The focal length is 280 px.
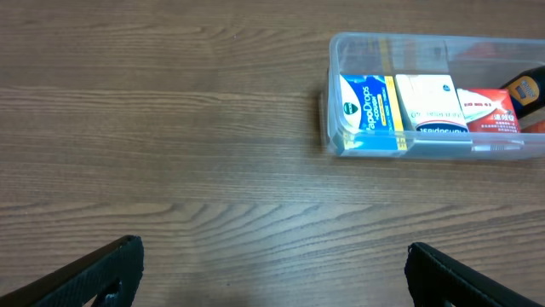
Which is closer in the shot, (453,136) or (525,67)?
(453,136)

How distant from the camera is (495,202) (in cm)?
36.7

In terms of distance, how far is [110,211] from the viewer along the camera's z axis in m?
0.334

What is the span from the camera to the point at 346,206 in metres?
0.354

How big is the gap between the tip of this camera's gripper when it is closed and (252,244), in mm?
248

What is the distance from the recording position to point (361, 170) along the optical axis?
1.218ft

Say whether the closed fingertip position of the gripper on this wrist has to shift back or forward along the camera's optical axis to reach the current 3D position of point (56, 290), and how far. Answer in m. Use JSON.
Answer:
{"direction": "back", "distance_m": 0.037}

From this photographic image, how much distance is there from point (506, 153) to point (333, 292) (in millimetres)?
295

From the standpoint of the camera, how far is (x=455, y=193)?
0.369 m

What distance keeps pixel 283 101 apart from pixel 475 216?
29.9 centimetres

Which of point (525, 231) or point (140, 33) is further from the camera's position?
point (140, 33)

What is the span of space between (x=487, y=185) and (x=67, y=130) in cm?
57.5

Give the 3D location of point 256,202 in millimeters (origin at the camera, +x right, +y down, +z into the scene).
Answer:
(-21, 60, 349)

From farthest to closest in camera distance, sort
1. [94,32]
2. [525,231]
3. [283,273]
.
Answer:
[94,32] > [525,231] > [283,273]

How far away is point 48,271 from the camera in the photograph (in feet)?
1.010

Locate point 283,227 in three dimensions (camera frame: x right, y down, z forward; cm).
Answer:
(1.3, 8.9, 34.0)

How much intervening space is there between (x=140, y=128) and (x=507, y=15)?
0.645 meters

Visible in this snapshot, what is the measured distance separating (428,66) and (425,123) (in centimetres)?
8.9

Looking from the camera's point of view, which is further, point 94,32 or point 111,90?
point 94,32

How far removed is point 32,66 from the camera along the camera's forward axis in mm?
399

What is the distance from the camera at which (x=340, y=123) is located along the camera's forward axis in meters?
0.296

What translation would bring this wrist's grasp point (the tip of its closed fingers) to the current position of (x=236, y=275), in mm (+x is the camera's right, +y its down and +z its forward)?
(-42, 106, 223)

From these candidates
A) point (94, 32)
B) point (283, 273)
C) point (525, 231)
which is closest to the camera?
point (283, 273)

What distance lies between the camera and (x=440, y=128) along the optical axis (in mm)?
349

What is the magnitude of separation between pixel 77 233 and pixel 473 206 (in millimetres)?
501

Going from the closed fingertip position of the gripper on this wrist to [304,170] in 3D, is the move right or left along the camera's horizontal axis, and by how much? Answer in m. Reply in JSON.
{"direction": "right", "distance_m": 0.042}

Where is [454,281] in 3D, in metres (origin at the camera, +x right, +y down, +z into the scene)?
(0.047, 0.033, 0.071)
